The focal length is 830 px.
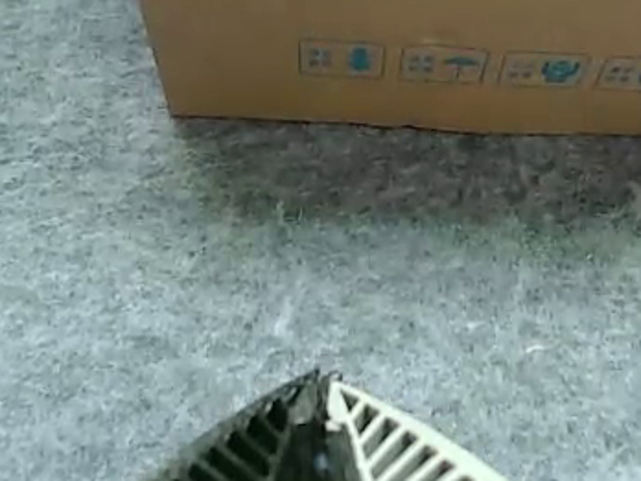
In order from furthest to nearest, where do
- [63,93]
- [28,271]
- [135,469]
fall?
1. [63,93]
2. [28,271]
3. [135,469]

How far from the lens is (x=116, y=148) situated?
0.204 metres

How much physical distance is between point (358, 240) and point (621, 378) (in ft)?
0.216

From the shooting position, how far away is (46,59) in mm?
216

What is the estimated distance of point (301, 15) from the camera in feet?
0.566

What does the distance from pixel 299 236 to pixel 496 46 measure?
61mm

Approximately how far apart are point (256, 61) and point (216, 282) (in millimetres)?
50

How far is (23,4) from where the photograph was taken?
0.737 ft

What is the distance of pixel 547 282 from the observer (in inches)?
7.36

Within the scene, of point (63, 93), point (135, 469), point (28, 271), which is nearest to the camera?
point (135, 469)

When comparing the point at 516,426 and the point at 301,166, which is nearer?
the point at 516,426

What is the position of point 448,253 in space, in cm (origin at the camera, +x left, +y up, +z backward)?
(-3.0, -0.3, -19.0)

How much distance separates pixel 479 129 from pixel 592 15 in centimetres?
4.4

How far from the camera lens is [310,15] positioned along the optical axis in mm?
172

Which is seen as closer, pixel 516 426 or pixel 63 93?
pixel 516 426

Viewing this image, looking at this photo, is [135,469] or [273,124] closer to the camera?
[135,469]

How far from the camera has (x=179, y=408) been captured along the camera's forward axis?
17.4 centimetres

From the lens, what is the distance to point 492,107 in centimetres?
19.7

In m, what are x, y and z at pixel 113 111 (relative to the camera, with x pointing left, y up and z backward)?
(0.051, 0.031, -0.209)

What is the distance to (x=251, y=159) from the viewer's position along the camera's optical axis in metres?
0.202

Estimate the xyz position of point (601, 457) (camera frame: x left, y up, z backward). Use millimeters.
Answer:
(-58, -45, -168)

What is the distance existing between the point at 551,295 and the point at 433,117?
0.170 feet

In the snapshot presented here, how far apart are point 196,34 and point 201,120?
0.031 metres
